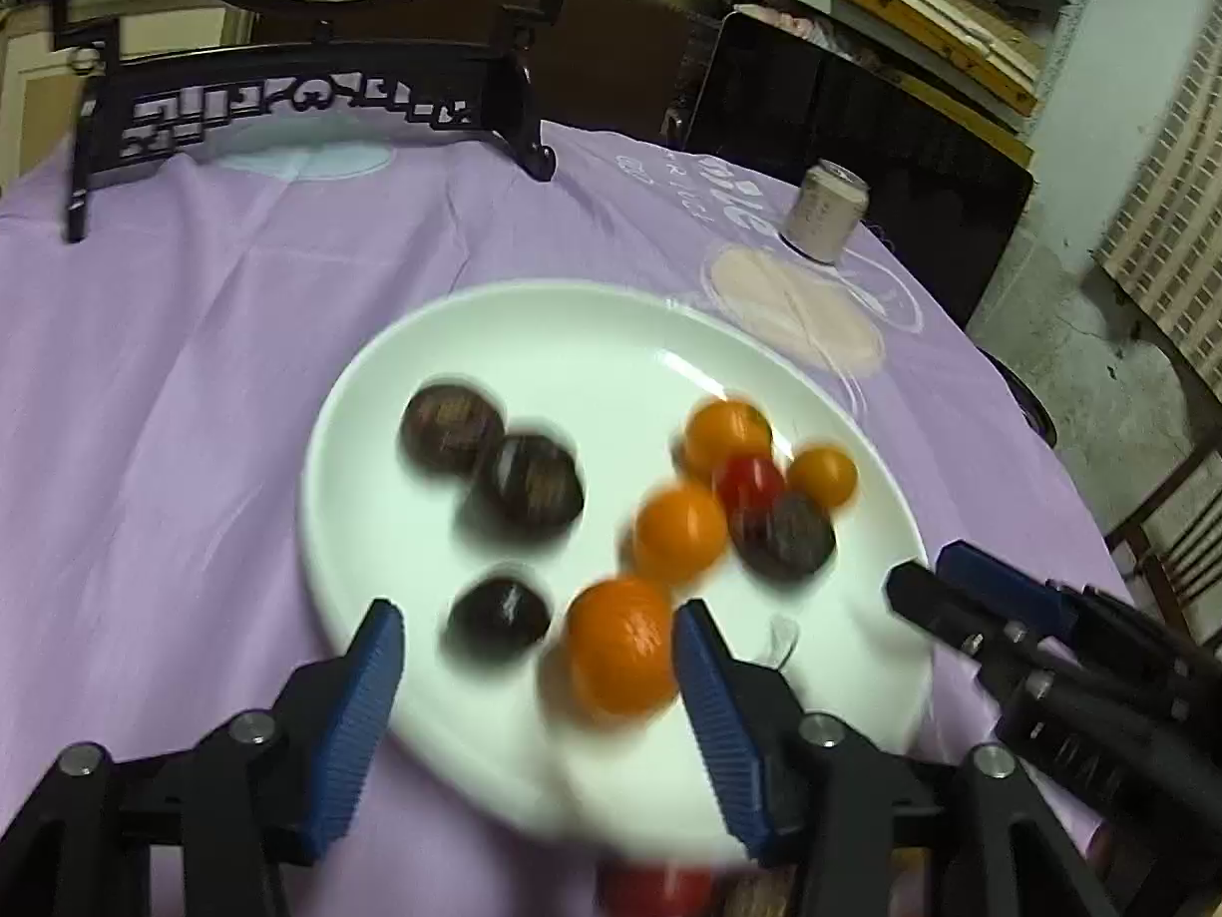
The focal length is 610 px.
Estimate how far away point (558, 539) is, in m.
0.23
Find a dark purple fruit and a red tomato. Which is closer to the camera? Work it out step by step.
Dark purple fruit: pixel (448, 421), depth ≈ 22.4 cm
Red tomato: pixel (636, 894), depth ≈ 13.2 cm
Depths: 13.2 < 22.4
Closer to the camera: red tomato
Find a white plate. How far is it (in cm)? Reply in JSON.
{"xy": [614, 367], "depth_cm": 29.7}
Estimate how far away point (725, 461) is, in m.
0.23
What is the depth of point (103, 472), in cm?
19.8
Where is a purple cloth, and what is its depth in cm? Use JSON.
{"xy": [33, 538], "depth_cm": 16.9}
